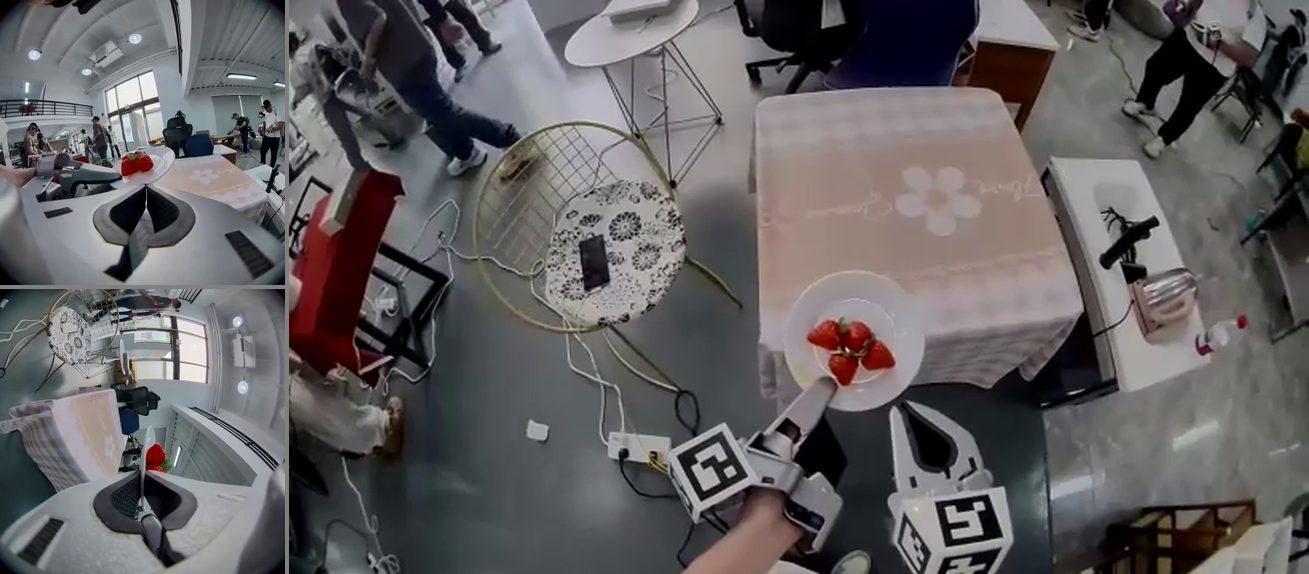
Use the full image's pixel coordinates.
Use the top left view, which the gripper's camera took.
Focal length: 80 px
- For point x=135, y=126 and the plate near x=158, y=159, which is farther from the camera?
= point x=135, y=126
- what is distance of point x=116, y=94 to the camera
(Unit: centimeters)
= 475.8
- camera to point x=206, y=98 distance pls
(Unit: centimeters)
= 290.0
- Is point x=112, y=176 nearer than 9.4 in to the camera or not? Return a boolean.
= True
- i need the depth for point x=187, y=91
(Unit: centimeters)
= 266.1
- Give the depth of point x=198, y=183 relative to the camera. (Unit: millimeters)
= 379
